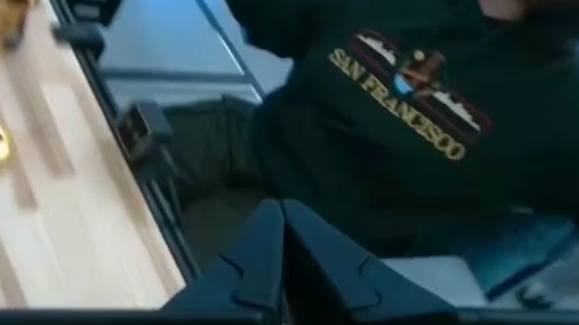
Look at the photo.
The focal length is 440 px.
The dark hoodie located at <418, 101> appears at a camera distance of 23 in.
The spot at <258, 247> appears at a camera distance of 3 in.
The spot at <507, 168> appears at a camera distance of 23 in.
